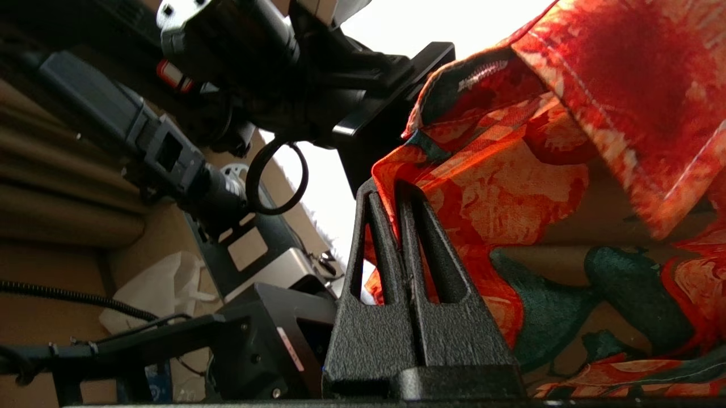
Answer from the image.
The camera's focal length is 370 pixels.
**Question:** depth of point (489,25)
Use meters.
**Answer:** About 0.556 m.

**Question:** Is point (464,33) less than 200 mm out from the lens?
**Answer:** no

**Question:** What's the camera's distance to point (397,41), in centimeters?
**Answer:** It's roughly 61.2 cm from the lens.

